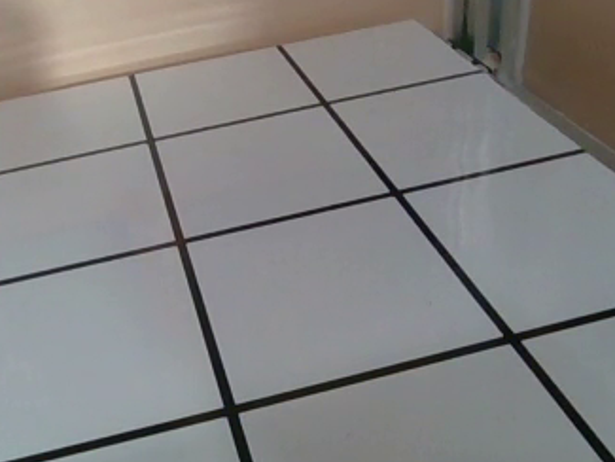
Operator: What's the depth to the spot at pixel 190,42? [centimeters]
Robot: The spot at pixel 190,42 sits about 49.0 centimeters away.
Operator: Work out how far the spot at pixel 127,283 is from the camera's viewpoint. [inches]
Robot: It's 11.9 inches away.
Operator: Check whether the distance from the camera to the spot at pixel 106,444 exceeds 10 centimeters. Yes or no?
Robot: yes
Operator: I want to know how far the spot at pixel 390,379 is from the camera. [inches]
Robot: About 10.0 inches from the camera.
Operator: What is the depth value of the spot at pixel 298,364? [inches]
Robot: Approximately 10.3 inches.
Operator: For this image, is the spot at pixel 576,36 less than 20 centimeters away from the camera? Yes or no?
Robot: no
